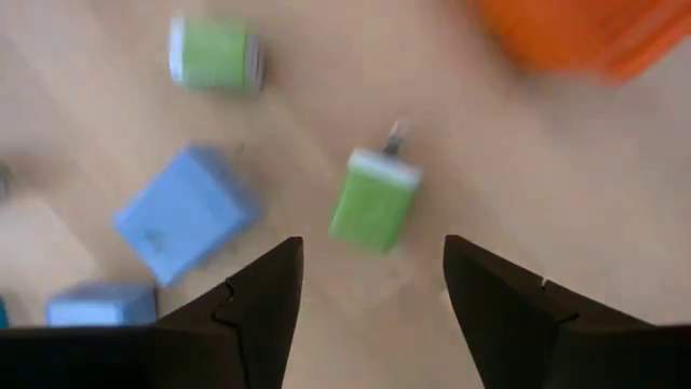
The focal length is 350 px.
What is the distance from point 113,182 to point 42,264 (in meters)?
0.07

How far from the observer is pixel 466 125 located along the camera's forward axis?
0.17 meters

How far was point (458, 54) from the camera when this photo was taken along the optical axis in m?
0.16

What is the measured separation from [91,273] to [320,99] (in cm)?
16.3

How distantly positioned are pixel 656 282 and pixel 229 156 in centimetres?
21.9

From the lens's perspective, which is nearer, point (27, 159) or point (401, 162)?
point (401, 162)

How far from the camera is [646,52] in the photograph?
121 mm

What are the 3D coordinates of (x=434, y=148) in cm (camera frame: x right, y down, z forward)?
(4.4, -2.1, 16.9)

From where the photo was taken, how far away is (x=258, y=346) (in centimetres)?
6.8

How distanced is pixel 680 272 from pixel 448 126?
0.13 metres

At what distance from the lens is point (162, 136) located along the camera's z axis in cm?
18.3

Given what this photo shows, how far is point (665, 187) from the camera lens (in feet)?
0.53

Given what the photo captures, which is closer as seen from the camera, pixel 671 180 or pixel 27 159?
pixel 671 180

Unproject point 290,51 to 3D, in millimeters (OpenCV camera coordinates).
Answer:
(-26, -69, 170)

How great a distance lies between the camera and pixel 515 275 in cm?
7.7

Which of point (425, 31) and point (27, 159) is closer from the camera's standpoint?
point (425, 31)

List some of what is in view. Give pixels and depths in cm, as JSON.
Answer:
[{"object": "light blue block", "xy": [184, 211], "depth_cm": 15.8}]

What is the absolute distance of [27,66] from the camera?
185 mm
